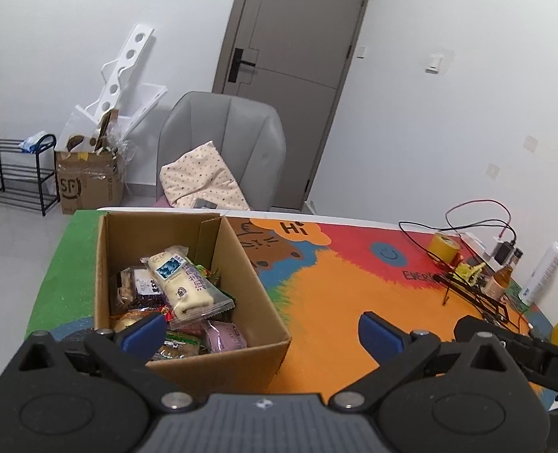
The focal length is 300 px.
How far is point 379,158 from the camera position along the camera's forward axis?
1.568 metres

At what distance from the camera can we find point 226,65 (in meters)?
1.672

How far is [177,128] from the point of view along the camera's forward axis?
38.92 inches

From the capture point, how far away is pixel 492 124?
2.874 feet

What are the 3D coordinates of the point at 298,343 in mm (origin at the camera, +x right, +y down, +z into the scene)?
(26, 149, 357)

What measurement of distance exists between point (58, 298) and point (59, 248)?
114 millimetres

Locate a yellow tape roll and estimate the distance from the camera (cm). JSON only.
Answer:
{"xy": [444, 247], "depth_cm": 65.7}

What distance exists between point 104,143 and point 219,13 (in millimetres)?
1072

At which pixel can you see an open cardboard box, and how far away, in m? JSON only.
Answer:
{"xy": [266, 320], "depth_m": 0.268}

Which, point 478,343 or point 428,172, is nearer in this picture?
point 478,343

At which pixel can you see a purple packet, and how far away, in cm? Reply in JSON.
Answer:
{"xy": [225, 336], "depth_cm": 28.2}

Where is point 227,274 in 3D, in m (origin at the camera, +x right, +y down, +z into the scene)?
(-0.063, 0.058, 0.354)

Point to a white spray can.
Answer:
[543,272]

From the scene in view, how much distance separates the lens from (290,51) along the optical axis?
1.727 m

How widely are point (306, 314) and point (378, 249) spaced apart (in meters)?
0.305

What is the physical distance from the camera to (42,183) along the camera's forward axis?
151.8 centimetres

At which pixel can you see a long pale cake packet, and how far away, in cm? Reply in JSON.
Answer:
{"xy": [183, 282], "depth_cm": 28.4}

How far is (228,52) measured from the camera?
162.6 centimetres

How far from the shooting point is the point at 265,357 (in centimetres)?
22.6

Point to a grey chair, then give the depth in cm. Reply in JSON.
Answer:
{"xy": [223, 146], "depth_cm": 111.0}

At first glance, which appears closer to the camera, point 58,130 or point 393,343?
point 393,343

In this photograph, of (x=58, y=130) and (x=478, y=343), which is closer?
(x=478, y=343)

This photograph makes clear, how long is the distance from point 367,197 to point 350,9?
1.374 m
